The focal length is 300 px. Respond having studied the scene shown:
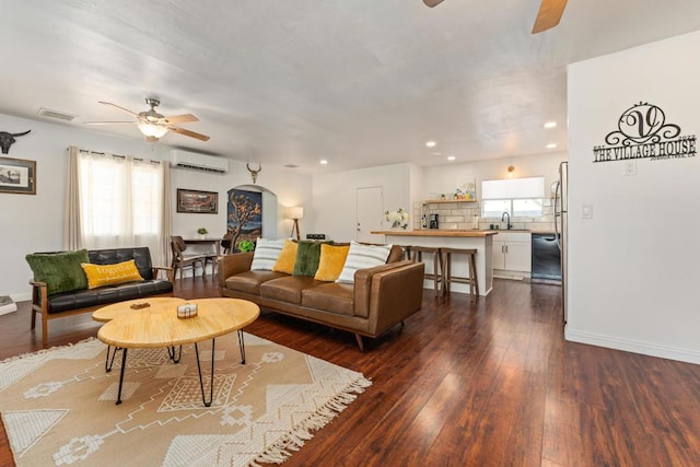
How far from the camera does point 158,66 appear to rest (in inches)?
106

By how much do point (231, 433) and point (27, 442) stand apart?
955 millimetres

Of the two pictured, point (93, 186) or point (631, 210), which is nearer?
point (631, 210)

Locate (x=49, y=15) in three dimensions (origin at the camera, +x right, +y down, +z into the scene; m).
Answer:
(-2.06, -1.49, 2.06)

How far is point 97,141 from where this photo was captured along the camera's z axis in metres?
4.79

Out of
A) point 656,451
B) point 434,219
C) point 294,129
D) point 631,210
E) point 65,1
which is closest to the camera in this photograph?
point 656,451

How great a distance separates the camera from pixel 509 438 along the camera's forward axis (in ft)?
4.91

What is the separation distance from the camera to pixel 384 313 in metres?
2.54

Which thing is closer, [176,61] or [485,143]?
[176,61]

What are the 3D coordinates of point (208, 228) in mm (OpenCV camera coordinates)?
(-2992, -116, 6359)

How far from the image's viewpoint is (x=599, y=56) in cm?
259

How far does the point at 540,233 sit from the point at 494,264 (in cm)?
104

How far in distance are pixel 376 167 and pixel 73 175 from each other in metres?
5.73

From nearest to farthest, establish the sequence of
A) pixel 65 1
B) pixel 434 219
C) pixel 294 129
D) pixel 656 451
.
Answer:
1. pixel 656 451
2. pixel 65 1
3. pixel 294 129
4. pixel 434 219

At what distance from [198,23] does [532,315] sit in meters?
4.22

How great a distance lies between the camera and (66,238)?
14.6 feet

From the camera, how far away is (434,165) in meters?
7.35

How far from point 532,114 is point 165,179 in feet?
19.6

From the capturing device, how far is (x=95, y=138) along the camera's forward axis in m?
4.77

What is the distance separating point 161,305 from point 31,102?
3.34 meters

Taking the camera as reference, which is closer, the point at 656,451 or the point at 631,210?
the point at 656,451

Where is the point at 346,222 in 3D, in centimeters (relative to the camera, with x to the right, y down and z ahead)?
(-10, -30, 815)

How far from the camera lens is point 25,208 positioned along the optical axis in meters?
4.20
